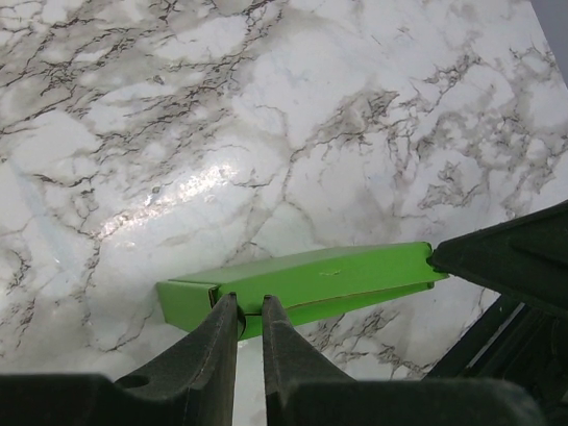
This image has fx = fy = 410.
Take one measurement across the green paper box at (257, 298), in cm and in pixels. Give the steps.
Physical size ≈ 14.3 cm
Edge pixels: (164, 317), (428, 265)
Size in pixels = √((428 − 164)² + (317 − 265)²) = 269 px
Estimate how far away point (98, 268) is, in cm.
21.7
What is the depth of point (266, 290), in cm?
17.0
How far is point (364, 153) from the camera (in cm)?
32.0
